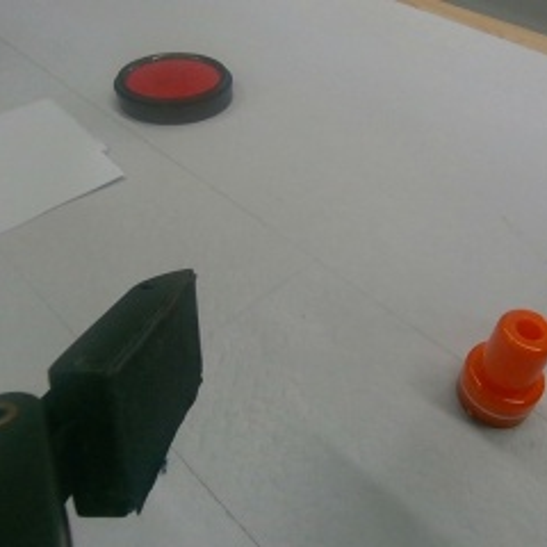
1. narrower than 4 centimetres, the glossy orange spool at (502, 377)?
yes
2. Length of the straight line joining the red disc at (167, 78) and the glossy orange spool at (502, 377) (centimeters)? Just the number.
25.8
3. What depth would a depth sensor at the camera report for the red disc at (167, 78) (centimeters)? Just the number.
29.8
